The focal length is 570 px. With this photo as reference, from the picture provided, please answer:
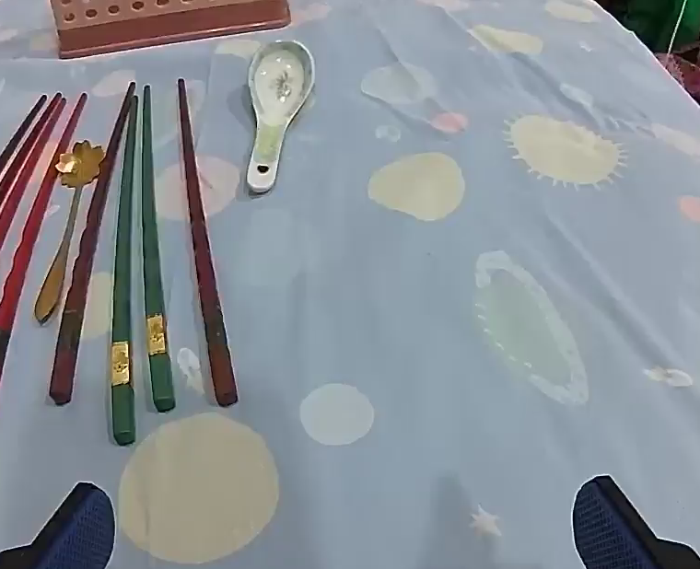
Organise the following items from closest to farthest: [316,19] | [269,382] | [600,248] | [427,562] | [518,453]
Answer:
[427,562]
[518,453]
[269,382]
[600,248]
[316,19]

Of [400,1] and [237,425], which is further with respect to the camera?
[400,1]

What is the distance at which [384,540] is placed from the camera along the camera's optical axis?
15.2 cm

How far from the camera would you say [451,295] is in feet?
0.72

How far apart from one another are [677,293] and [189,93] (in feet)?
0.95

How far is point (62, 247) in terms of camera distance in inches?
9.50

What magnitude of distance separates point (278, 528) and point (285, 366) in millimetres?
59

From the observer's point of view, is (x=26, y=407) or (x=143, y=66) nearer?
(x=26, y=407)

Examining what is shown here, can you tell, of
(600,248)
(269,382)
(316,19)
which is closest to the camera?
(269,382)

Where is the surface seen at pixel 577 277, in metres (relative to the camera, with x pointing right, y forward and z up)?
(0.095, 0.225, 0.004)

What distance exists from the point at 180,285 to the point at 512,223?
144 millimetres

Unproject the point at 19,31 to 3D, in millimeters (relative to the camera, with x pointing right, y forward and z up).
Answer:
(-310, 438, 246)

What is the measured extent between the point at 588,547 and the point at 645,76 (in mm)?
377

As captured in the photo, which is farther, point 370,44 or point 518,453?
point 370,44

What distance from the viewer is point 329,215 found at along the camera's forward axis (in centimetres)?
24.9

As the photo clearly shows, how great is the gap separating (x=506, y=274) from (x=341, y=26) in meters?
0.26

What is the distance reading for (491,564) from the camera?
0.15 m

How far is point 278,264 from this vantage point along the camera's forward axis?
0.23 meters

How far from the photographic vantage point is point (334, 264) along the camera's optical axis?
229 mm

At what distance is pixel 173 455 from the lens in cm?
17.2

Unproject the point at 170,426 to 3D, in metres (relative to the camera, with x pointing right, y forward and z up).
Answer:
(-0.060, 0.179, -0.047)

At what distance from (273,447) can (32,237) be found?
0.540 feet

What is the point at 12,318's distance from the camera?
8.31 inches
